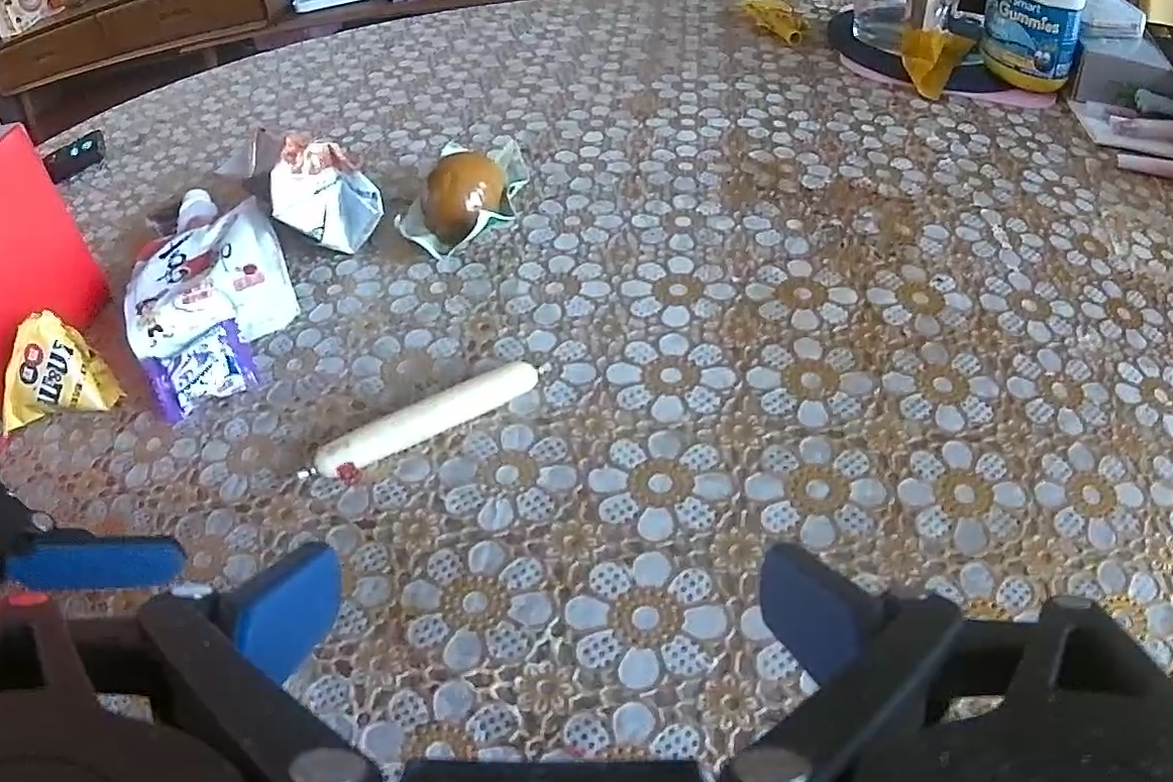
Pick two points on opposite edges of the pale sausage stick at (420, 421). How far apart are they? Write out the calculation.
Actual span: about 8.2 cm
Opposite edges: (313, 468), (538, 371)
Span in the image = sqrt((538 - 313)^2 + (468 - 371)^2) = 245 px
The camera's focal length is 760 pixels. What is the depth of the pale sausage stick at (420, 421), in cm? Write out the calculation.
Depth = focal length * actual span / span in the image = 760 * 8.2 / 245 = 25.4 cm
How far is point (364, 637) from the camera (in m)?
0.204
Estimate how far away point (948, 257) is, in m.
0.284
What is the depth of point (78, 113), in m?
1.950
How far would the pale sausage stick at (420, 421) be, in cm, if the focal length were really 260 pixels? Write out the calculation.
Depth = focal length * actual span / span in the image = 260 * 8.2 / 245 = 8.7 cm
